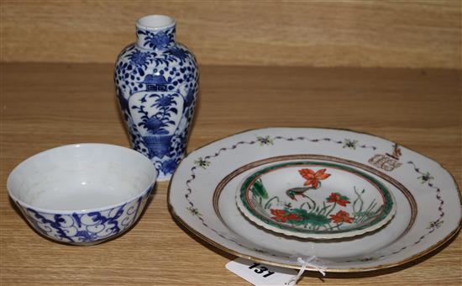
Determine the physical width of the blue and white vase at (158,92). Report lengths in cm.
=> 6.6cm
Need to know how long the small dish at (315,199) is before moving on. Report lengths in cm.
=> 13.1cm
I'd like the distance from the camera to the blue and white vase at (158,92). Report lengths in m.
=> 0.837m
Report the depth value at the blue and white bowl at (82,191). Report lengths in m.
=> 0.831m
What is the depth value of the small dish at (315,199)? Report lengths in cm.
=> 85.2cm
